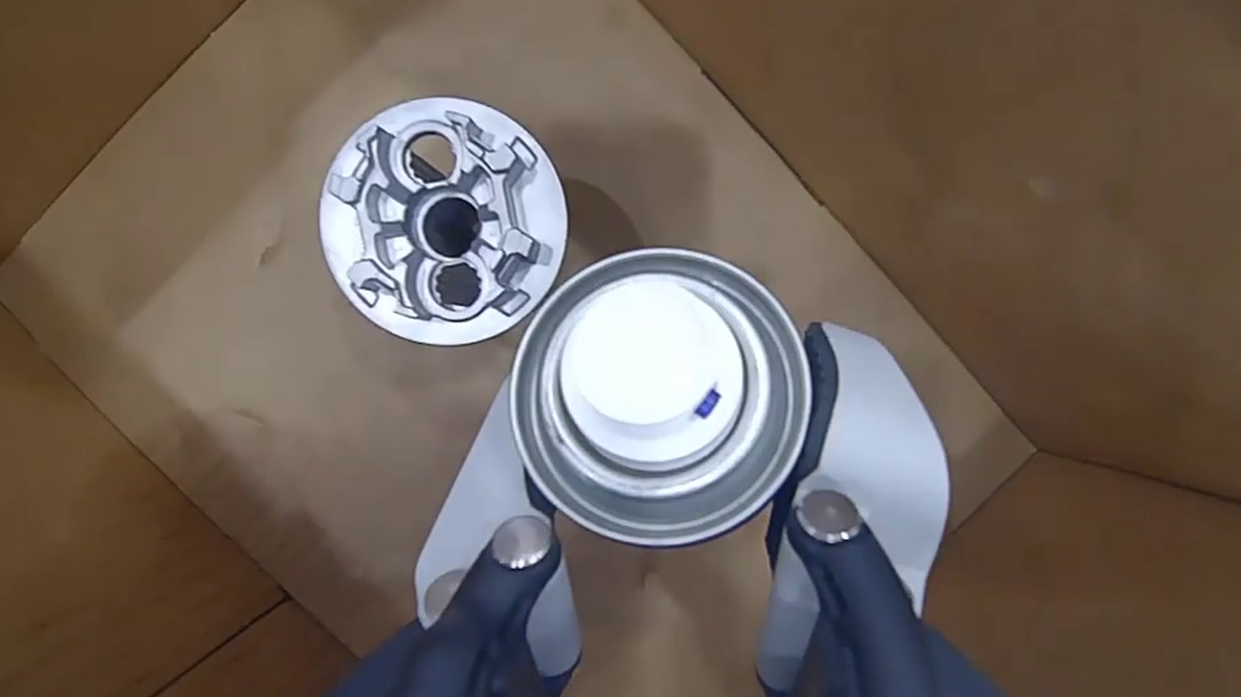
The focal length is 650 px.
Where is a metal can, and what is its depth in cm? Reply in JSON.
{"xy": [663, 371], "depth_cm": 9.0}
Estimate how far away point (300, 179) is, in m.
0.203
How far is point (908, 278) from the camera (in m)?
0.208
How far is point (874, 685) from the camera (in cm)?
6.9
